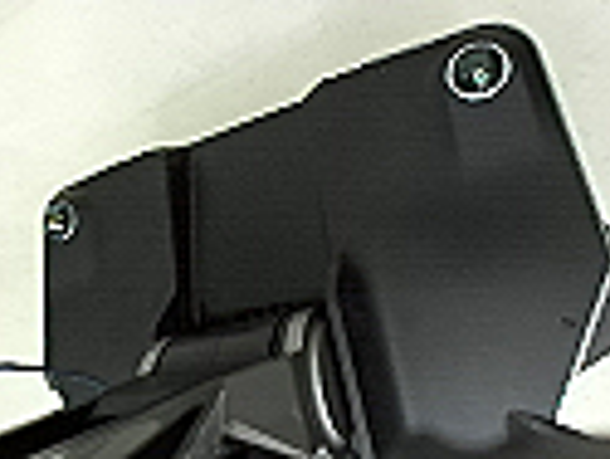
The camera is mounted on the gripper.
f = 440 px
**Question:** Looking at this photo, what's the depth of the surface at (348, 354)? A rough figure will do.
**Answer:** 38 centimeters

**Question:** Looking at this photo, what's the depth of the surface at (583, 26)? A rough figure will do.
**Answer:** 62 centimeters

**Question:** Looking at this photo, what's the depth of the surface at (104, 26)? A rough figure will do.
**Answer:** 95 centimeters

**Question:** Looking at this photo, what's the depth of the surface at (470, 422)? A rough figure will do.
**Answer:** 37 centimeters

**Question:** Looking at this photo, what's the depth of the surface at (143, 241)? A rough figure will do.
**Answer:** 54 centimeters

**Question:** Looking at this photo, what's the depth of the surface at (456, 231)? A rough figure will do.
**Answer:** 40 centimeters

